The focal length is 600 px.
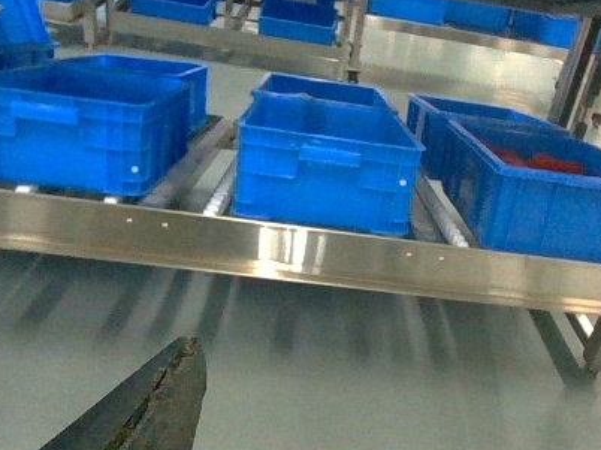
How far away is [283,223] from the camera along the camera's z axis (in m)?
1.081

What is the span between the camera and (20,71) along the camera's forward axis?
1.256m

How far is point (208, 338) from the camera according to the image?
1.303 metres

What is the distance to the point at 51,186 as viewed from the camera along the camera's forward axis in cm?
114.0

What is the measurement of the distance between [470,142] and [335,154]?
32.0 cm

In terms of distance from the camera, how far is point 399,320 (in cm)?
147.9

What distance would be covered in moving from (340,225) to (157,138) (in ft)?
1.242

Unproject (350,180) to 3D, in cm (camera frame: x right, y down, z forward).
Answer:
(9.0, -7.9, 106.5)

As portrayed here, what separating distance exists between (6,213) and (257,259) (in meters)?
0.416

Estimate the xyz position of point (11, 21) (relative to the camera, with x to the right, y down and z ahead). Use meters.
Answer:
(-0.729, -0.515, 1.622)

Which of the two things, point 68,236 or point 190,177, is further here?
point 190,177

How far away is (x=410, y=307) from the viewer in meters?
1.535

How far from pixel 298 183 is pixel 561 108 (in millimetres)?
1061

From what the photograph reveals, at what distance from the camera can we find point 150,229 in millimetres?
1031

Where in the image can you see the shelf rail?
[275,248]

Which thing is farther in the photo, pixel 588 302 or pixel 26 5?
pixel 26 5

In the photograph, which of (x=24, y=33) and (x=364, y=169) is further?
(x=24, y=33)

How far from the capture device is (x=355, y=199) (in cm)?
107.8
